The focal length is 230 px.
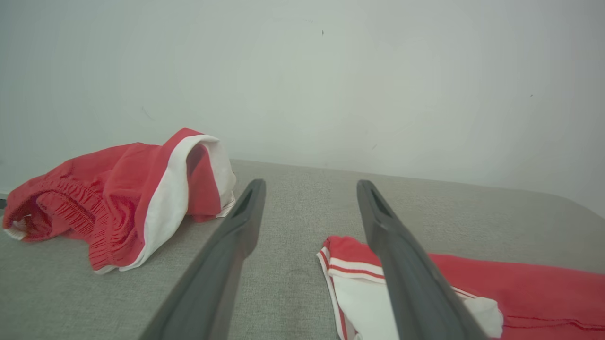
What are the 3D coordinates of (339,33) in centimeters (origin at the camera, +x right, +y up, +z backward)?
(8.4, 28.3, -50.2)

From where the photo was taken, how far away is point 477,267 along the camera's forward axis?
24.3 centimetres

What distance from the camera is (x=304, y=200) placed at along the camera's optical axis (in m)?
0.328

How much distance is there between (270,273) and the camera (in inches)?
8.55

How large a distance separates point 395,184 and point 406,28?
35.0 centimetres

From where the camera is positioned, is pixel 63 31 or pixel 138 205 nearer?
pixel 138 205

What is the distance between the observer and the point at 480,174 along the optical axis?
2.182 ft

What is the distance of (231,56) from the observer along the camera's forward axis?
516 millimetres

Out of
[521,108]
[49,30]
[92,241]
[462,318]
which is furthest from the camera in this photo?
[521,108]

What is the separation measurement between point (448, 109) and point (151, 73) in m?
0.727

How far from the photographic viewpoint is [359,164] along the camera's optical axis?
640 millimetres

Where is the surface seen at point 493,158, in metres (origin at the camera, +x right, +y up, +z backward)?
(0.549, 0.011, -0.644)

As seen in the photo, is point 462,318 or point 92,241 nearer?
point 462,318

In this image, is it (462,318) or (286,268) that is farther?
(286,268)

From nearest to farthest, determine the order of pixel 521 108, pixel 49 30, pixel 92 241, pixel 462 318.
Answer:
pixel 462 318 → pixel 92 241 → pixel 49 30 → pixel 521 108

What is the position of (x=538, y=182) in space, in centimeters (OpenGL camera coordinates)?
(73.5, -6.1, -68.4)

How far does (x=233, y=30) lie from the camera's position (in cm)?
49.4

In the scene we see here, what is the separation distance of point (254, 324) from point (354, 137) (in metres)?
0.499

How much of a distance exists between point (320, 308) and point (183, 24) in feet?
1.903

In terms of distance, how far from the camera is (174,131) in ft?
1.915

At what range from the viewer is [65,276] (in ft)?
0.639

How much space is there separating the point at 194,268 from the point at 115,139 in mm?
699

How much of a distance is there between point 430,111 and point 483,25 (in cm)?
21.5
